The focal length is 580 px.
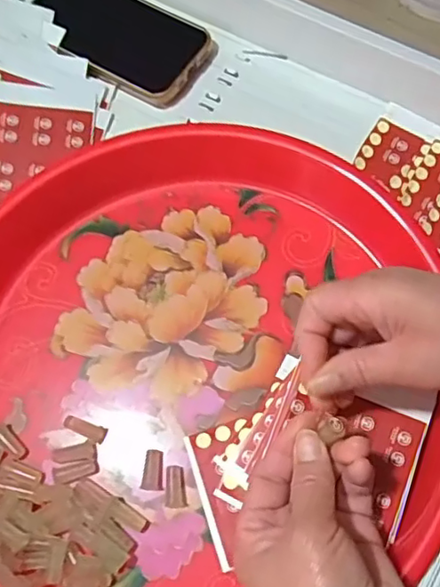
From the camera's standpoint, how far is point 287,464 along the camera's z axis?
0.304 m

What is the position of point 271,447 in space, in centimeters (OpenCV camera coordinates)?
(2.9, 8.4, 30.7)

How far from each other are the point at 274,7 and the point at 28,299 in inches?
10.90

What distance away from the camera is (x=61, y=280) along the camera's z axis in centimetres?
41.2

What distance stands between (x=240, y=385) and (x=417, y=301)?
0.140m

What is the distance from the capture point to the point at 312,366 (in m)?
0.299

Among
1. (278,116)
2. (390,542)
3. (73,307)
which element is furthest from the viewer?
(278,116)

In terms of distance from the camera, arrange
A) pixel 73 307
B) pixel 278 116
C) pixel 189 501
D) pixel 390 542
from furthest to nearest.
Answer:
pixel 278 116
pixel 73 307
pixel 189 501
pixel 390 542

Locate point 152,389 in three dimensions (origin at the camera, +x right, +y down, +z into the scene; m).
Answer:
(-0.041, 0.062, 0.375)

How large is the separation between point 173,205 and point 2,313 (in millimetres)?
137

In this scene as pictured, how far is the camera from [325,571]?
0.247m

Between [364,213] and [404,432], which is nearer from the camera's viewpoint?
[404,432]

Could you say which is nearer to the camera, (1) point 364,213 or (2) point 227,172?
(1) point 364,213

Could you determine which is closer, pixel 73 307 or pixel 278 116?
pixel 73 307

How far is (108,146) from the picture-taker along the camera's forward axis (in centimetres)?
41.0

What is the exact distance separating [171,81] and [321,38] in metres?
0.117

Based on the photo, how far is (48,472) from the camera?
1.184 feet

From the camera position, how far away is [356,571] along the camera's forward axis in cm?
24.9

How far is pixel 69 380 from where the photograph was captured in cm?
38.6

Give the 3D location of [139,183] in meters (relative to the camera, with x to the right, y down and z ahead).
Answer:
(-0.055, -0.076, 0.425)

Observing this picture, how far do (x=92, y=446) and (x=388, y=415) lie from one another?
7.16 inches

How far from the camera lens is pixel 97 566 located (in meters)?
0.335

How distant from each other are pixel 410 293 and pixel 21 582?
26.3 centimetres
